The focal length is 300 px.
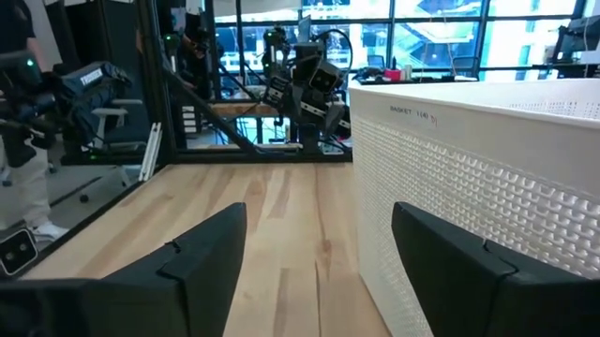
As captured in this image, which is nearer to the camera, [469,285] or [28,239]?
[469,285]

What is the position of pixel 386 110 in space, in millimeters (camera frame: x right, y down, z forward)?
(62, -42, 220)

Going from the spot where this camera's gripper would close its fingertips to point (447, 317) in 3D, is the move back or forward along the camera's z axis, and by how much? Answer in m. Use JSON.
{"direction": "back", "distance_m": 0.028}

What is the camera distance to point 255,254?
0.410 m

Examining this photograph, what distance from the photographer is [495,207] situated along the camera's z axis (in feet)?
0.440

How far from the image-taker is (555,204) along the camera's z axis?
0.109m

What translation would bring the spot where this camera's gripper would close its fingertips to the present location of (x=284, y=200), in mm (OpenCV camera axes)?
(-39, 40, 457)

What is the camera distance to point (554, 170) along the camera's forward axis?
4.24 inches

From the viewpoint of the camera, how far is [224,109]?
73.63 inches

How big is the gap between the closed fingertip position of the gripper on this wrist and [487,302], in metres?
0.053

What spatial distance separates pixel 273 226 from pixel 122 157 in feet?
1.667

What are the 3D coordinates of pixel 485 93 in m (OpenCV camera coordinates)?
(0.176, -0.072, 0.287)

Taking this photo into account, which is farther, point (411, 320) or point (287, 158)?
point (287, 158)

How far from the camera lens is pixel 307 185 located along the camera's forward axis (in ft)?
2.055

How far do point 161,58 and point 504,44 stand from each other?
471.9 cm

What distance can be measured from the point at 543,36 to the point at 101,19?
514.1cm

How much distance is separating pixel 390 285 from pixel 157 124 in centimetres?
65.9

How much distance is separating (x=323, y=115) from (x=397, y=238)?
0.497m

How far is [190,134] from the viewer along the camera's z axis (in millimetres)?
799

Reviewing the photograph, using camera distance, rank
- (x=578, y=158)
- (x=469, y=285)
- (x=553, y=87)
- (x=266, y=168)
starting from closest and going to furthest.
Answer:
(x=469, y=285) → (x=578, y=158) → (x=553, y=87) → (x=266, y=168)

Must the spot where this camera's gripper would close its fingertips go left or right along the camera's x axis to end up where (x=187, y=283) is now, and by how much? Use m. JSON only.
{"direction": "left", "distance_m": 0.032}

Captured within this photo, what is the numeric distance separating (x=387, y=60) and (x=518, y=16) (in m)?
1.691

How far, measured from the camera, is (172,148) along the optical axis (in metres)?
0.759

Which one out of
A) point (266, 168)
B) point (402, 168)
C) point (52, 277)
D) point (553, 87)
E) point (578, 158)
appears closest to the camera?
point (578, 158)

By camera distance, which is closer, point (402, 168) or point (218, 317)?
point (218, 317)

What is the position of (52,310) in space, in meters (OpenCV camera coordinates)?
(-0.028, 0.016, 0.034)

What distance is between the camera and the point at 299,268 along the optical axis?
38.1 centimetres
